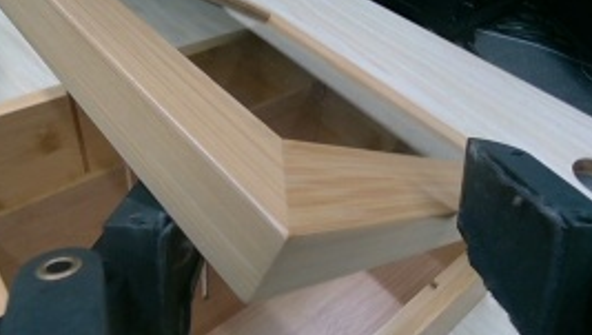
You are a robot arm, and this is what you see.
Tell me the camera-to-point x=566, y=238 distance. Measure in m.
The camera is 0.068 m from point x=566, y=238.
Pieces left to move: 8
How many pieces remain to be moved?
There are 8 pieces left to move.
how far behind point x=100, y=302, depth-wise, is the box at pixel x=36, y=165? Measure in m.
My estimate is 0.225 m.
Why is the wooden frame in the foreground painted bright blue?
The frame is not bright blue; it has a pale, natural wood colour.
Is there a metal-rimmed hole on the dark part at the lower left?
Yes, the dark part at the lower left has a metal-rimmed hole.
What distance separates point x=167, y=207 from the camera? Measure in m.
Close to 0.077 m.
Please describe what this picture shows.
The picture shows a close view of a pale wooden frame with a mitred corner, held near dark gripper fingers above wooden compartments.
